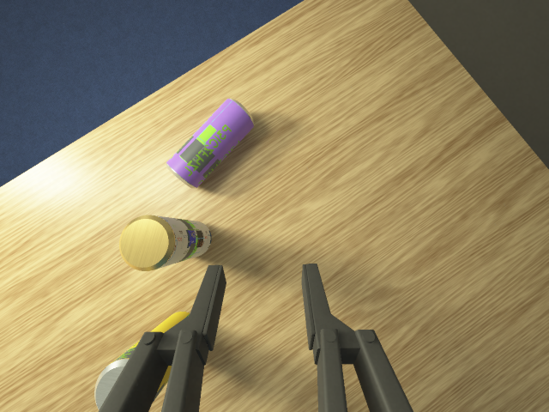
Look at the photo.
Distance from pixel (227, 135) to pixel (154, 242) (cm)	17.3 centimetres
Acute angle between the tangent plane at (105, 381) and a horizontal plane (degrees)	1°
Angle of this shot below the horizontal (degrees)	84°
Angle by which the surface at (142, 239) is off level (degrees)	0°
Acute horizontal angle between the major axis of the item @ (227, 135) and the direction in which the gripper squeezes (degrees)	48°
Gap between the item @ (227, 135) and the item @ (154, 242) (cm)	4.6 centimetres
